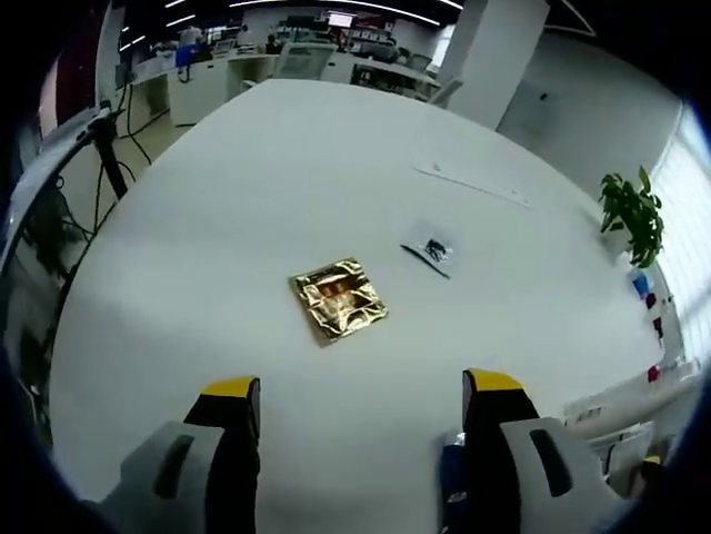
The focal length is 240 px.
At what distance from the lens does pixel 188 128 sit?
5.340ft

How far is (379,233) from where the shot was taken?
243 millimetres

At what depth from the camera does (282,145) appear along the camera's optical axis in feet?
1.040

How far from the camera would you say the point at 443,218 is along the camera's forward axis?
0.283 meters

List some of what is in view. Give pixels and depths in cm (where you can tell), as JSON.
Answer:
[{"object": "gold foil sachet", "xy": [338, 302], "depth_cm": 18.8}, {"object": "dark packet", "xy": [450, 501]}, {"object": "small dark-printed sachet", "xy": [431, 253], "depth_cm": 24.1}, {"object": "white table", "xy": [223, 200], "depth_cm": 22.9}]

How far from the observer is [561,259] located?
0.315 meters

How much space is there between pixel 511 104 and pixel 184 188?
384.7 cm

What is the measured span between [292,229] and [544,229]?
456 millimetres

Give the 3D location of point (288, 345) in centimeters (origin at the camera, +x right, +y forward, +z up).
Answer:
(-5.3, 16.0, -5.8)

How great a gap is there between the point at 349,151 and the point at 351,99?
1.170 ft

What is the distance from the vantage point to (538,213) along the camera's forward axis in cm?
39.2

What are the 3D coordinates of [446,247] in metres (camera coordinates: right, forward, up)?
(0.097, 0.252, 0.022)

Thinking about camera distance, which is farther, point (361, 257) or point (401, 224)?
point (401, 224)

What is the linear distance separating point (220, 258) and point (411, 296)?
17.8cm

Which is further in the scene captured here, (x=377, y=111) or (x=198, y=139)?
(x=377, y=111)

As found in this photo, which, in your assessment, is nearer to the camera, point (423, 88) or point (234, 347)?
point (234, 347)

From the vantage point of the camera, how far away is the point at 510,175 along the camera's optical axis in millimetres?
470

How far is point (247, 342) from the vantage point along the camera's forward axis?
15.4 centimetres
